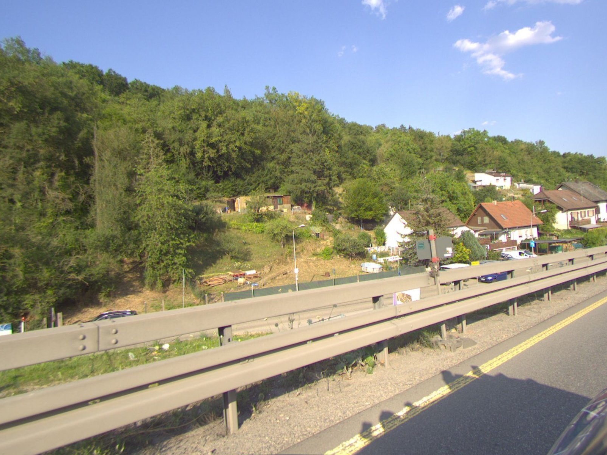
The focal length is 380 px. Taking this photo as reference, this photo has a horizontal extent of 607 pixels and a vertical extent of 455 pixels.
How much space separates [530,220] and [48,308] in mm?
71627

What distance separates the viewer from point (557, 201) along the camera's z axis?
233ft

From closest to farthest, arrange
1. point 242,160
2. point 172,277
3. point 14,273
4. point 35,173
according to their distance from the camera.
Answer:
point 14,273 → point 172,277 → point 35,173 → point 242,160

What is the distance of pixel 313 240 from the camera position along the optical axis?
57.3 metres

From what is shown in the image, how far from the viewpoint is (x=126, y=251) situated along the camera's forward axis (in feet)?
114

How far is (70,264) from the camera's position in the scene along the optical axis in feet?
94.0

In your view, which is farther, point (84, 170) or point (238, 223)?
point (238, 223)

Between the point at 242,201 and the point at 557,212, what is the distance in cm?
5667

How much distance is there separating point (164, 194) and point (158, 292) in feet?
30.2

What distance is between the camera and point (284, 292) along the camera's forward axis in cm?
3656

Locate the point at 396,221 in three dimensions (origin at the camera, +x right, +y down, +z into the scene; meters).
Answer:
(14.66, -0.92, 60.06)

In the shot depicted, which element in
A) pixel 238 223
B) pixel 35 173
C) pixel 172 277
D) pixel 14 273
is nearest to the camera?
pixel 14 273

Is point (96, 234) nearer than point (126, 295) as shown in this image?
Yes

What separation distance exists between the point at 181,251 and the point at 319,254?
21.5 metres

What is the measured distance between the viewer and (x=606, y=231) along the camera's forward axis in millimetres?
71271

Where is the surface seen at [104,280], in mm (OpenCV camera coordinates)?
(-17433, 4419, 32525)

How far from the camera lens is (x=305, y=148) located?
64.9 m

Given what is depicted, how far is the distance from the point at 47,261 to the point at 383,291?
31020 mm

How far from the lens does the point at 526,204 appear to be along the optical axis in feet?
236

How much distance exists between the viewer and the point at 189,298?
3549 cm

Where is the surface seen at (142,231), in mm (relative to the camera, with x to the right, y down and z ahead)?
(-15534, 320, 35922)

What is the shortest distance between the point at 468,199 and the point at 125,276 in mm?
64129

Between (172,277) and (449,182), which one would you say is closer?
(172,277)
